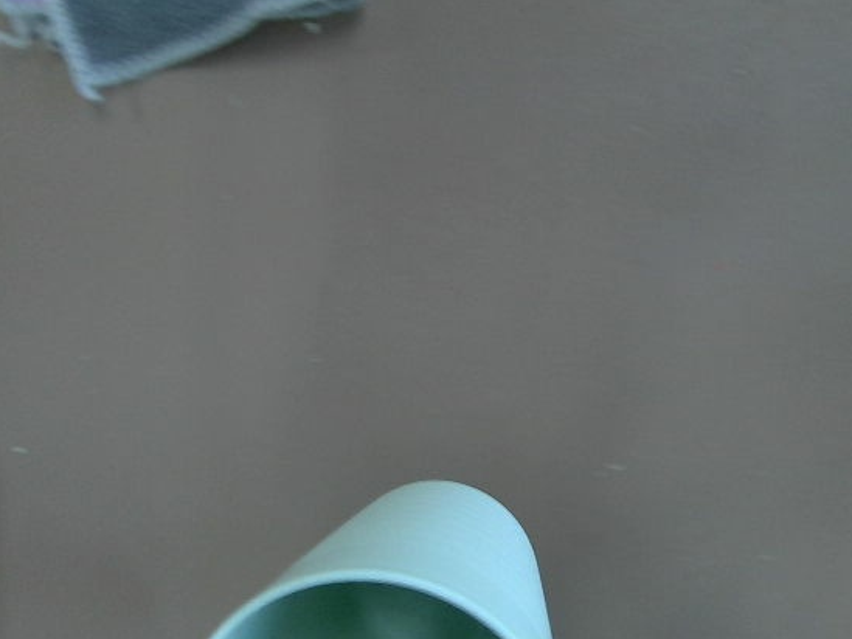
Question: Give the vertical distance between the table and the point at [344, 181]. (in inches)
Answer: 0 inches.

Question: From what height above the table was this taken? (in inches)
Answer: 9 inches.

